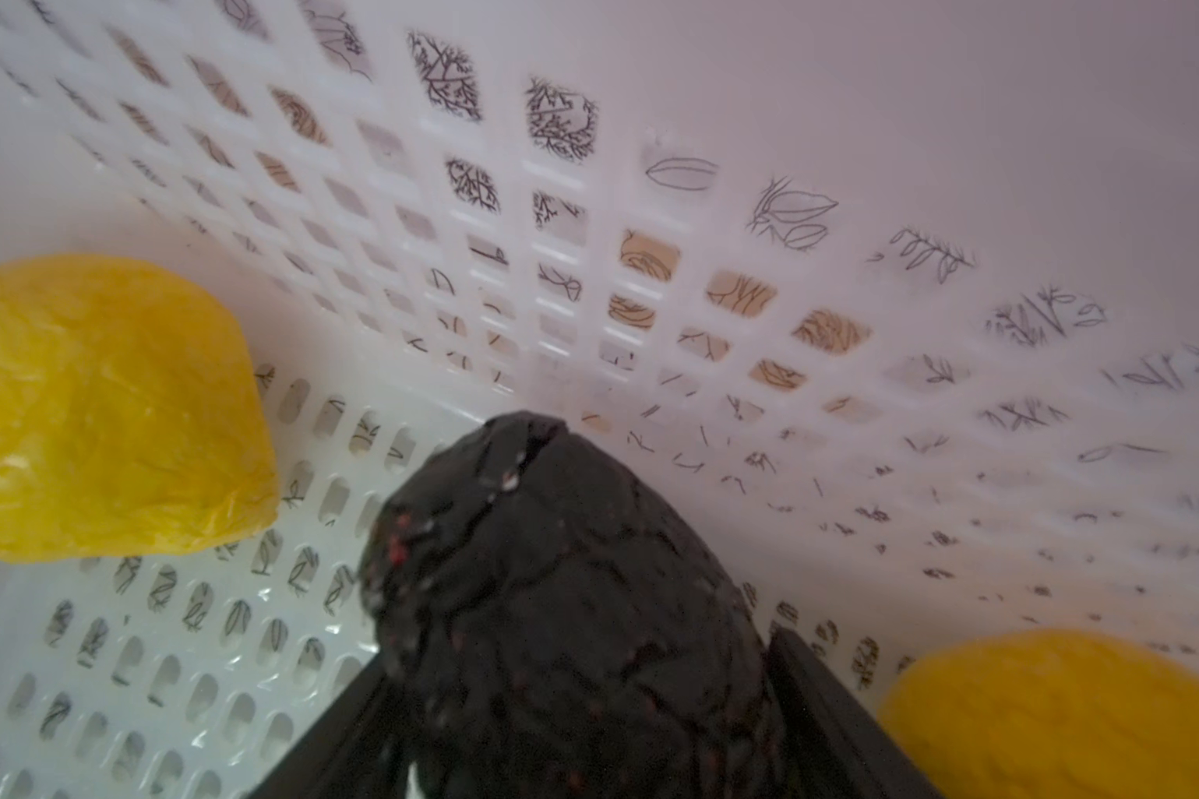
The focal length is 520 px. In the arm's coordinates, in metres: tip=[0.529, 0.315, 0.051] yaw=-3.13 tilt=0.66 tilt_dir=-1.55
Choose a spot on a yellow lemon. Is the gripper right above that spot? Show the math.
Yellow lemon: at (65, 428)
Where the gripper would land: (588, 665)
Gap right in the image ≈ -0.080 m
Gap up in the image ≈ 0.039 m
Image right, in the arm's axes = (cos(yaw), sin(yaw)) = (cos(-3.13), sin(-3.13)) = (-1.000, -0.012)
Image up, in the arm's axes = (-sin(yaw), cos(yaw)) = (0.012, -1.000)
Move = gap right · image right + gap up · image up = -0.080 · (-1.000, -0.012) + 0.039 · (0.012, -1.000) = (0.080, -0.038) m
New position = tip + move = (0.529, 0.315) + (0.080, -0.038) = (0.609, 0.277) m
Length of the move = √(0.080² + (-0.038)²) = 0.089 m
Lined up (within 0.02 m)? 0.089 ≥ 0.02, so no
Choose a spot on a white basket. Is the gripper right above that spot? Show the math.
White basket: at (864, 205)
Where the gripper would land: (588, 665)
Gap right in the image ≈ 0.023 m
Gap up in the image ≈ 0.051 m
Image right, in the arm's axes = (cos(yaw), sin(yaw)) = (cos(-3.13), sin(-3.13)) = (-1.000, -0.012)
Image up, in the arm's axes = (-sin(yaw), cos(yaw)) = (0.012, -1.000)
Move = gap right · image right + gap up · image up = 0.023 · (-1.000, -0.012) + 0.051 · (0.012, -1.000) = (-0.022, -0.051) m
New position = tip + move = (0.529, 0.315) + (-0.022, -0.051) = (0.507, 0.264) m
Length of the move = √((-0.022)² + (-0.051)²) = 0.056 m
Lined up (within 0.02 m)? 0.056 ≥ 0.02, so no
